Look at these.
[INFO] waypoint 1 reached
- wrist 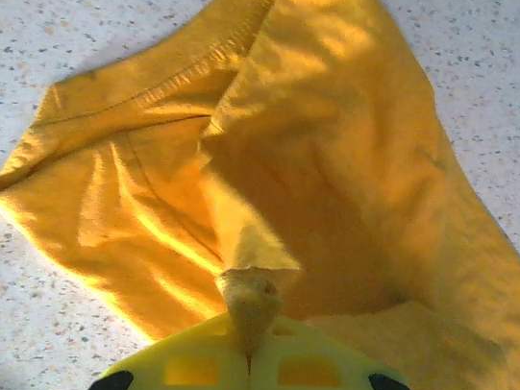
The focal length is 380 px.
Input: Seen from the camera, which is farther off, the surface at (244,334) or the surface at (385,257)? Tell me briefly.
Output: The surface at (385,257), by depth.
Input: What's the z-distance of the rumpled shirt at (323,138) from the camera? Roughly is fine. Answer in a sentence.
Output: It's 8 inches away.
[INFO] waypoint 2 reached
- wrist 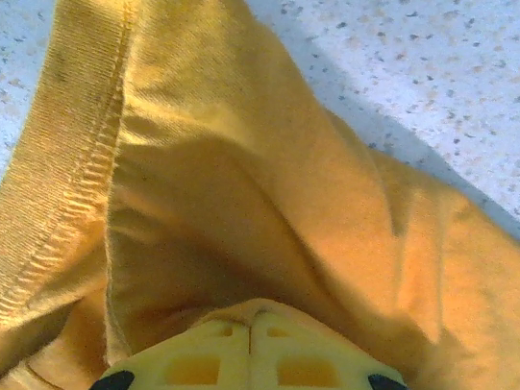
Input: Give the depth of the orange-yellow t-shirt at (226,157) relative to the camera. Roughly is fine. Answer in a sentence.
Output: The camera is 4 inches from the orange-yellow t-shirt at (226,157).
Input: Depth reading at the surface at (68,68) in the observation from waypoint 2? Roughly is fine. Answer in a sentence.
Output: I'd estimate 4 inches.
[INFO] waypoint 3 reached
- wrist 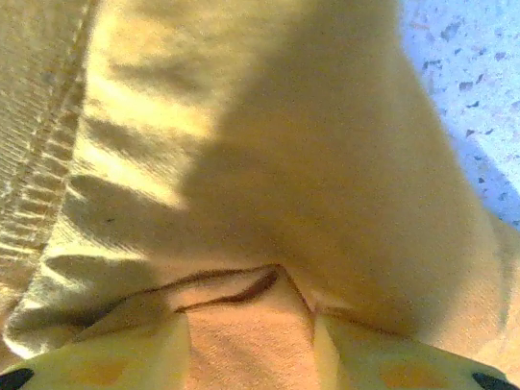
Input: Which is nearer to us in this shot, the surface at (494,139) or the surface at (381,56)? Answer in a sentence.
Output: That's the surface at (381,56).
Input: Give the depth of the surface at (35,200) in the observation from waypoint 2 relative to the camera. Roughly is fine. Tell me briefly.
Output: 4 inches.
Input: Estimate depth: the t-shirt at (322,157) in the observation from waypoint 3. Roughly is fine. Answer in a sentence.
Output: It's about 3 inches away.
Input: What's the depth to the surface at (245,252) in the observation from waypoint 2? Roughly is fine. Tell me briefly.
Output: Somewhere near 5 inches.
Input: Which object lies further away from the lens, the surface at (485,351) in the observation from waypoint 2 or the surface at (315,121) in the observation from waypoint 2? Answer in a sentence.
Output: My answer is the surface at (485,351) in the observation from waypoint 2.
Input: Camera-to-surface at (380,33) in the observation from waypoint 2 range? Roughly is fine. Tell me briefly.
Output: Somewhere near 5 inches.
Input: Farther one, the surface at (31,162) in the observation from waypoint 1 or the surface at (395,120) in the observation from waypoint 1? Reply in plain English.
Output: The surface at (395,120) in the observation from waypoint 1, I'd say.
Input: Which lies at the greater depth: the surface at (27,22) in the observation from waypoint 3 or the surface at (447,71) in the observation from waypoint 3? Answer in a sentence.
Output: I'd go with the surface at (447,71) in the observation from waypoint 3.
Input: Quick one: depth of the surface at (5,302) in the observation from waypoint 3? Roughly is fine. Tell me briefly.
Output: Maybe 3 inches.
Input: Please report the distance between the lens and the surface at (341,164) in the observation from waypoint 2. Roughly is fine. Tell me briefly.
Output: About 5 inches.
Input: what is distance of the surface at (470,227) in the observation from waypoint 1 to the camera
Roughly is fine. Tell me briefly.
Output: Roughly 10 inches.
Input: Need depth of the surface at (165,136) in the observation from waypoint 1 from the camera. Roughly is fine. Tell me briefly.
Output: About 8 inches.
